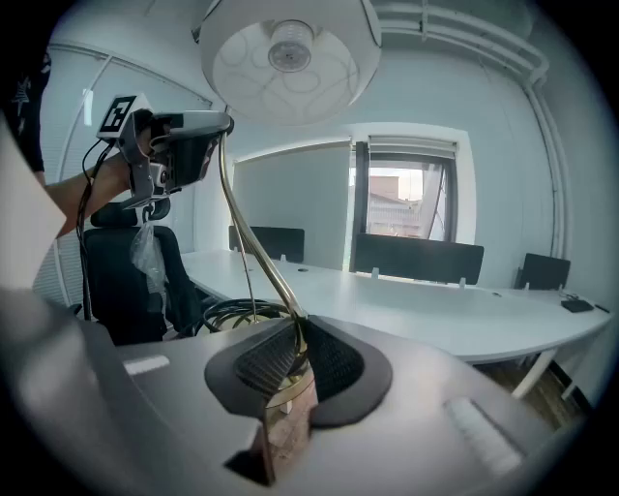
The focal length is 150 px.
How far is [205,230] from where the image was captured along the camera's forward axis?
1.276 m

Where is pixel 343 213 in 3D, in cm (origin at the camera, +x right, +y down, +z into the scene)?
(23.2, -22.4, 95.8)

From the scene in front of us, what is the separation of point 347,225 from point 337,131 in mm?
700

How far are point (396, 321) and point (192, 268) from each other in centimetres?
110.3

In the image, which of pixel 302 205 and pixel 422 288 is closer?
pixel 422 288

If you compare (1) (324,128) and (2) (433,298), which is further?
(1) (324,128)

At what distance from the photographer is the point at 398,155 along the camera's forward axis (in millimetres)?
893

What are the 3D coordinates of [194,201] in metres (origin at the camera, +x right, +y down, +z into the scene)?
(-1.087, -0.425, 1.146)

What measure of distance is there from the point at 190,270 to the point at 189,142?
87.4 cm

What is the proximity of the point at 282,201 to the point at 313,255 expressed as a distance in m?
0.478

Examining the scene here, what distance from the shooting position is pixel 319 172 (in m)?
0.972

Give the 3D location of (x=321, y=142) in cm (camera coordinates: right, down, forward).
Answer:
(8.9, -76.4, 94.1)

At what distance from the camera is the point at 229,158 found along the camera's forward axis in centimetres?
122.7

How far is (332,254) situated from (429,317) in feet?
2.264

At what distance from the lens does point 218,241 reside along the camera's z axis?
1385 mm

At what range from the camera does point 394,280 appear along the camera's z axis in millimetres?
714

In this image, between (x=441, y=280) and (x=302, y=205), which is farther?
(x=302, y=205)

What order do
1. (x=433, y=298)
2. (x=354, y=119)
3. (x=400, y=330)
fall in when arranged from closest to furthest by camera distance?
(x=400, y=330), (x=433, y=298), (x=354, y=119)

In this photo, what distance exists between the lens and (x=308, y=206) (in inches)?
40.42

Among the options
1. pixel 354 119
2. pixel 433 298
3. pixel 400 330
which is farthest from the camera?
pixel 354 119

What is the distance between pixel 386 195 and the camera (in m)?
1.015

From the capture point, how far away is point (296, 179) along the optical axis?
40.64 inches

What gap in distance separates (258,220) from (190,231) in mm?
706
